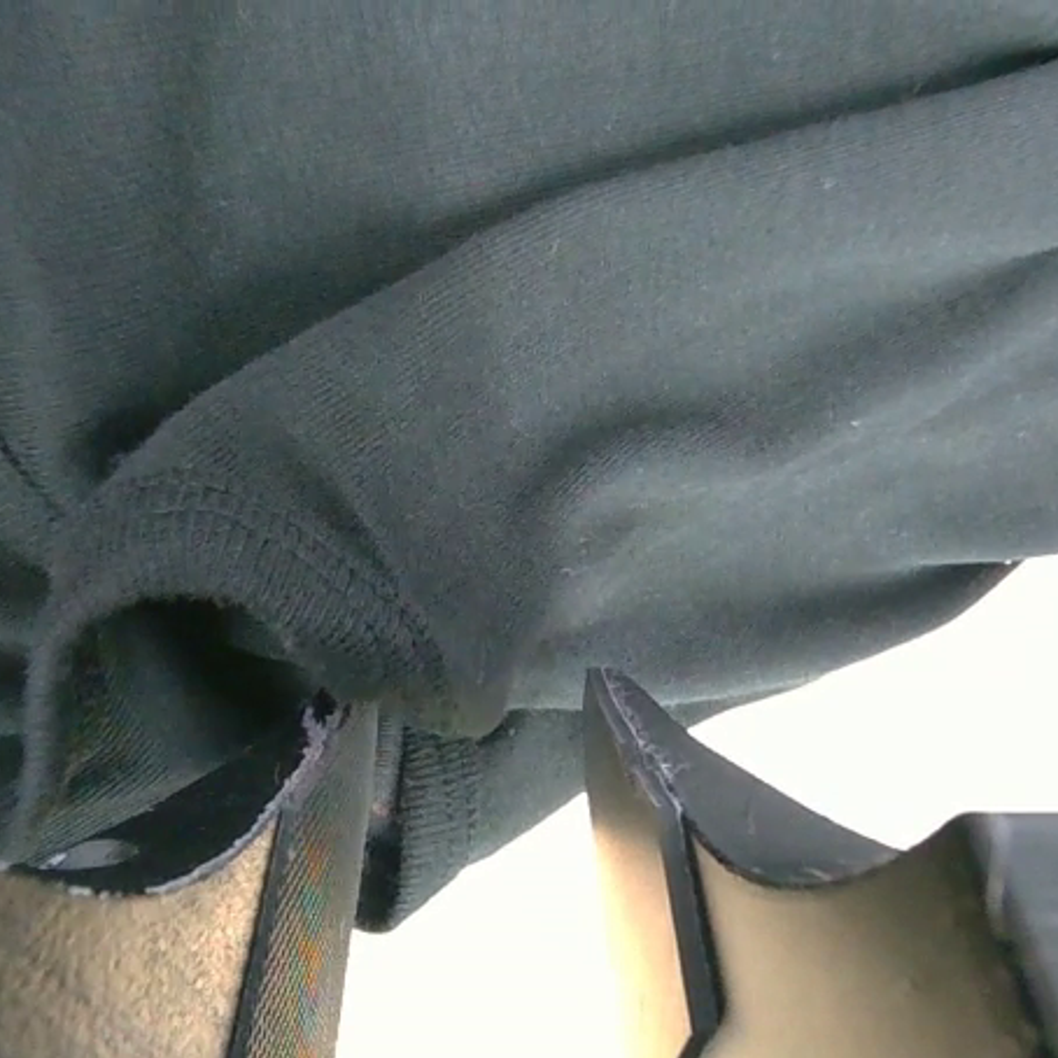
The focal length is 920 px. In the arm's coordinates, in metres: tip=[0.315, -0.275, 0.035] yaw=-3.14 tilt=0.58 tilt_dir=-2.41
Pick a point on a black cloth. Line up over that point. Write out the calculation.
Black cloth: at (434, 360)
Spot straight below the gripper: (485, 676)
Error right in the image: about -0.004 m
Error up in the image: about 0.051 m
Image right, in the arm's axes = (cos(yaw), sin(yaw)) = (cos(-3.14), sin(-3.14)) = (-1.000, -0.002)
Image up, in the arm's axes = (-sin(yaw), cos(yaw)) = (0.002, -1.000)
Move = error right * image right + error up * image up = -0.004 * (-1.000, -0.002) + 0.051 * (0.002, -1.000) = (0.004, -0.051) m
Target = tip + move = (0.315, -0.275) + (0.004, -0.051) = (0.319, -0.326) m
Length of the move = sqrt(0.004^2 + (-0.051)^2) = 0.051 m
Lined up to begin with (within 0.02 m)? 0.051 >= 0.02, so no
